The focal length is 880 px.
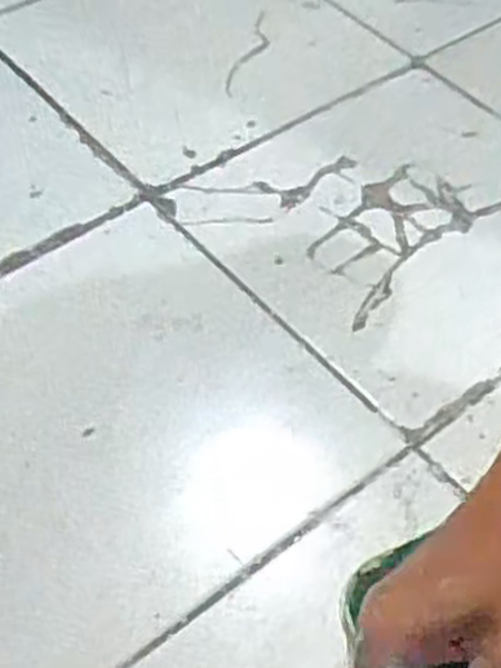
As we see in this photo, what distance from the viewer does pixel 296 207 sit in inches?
27.52

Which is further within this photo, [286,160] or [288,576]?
[286,160]

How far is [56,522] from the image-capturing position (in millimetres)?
544

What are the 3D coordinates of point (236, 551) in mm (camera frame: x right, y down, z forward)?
(-8, 130, 524)

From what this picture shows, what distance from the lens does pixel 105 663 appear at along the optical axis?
0.483m

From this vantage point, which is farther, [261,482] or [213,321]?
[213,321]

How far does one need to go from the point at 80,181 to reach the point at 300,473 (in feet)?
1.029

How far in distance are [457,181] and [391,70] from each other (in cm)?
16.6

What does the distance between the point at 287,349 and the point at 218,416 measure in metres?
0.072

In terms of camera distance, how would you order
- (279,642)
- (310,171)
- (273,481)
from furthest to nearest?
(310,171), (273,481), (279,642)

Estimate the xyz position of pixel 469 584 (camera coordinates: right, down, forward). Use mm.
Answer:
(72, 82, 281)

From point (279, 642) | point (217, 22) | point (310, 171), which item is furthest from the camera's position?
point (217, 22)

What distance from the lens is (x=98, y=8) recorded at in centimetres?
89.1

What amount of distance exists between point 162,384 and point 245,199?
0.597 feet

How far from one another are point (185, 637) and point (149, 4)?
628mm

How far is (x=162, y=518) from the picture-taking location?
1.780 ft

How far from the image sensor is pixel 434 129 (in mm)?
749

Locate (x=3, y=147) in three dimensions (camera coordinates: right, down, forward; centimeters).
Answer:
(-19.7, -14.8, 74.5)

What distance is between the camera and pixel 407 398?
58.8 cm

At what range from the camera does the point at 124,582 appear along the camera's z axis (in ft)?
1.703

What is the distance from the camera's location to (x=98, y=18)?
0.883 m

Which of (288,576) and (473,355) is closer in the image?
(288,576)

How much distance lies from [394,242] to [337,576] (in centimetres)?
27.8
